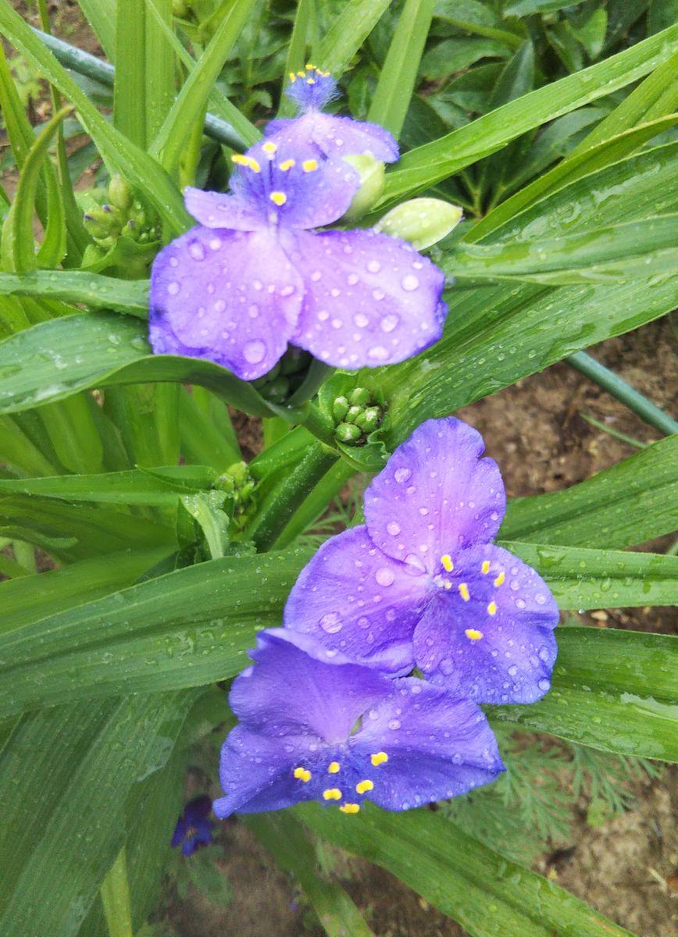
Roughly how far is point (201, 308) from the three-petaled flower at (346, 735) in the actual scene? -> 2.3 inches.
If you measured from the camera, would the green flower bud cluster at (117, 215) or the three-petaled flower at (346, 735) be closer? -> The three-petaled flower.
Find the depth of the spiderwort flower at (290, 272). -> 4.2 inches.
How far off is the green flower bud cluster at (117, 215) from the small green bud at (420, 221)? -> 2.4 inches.
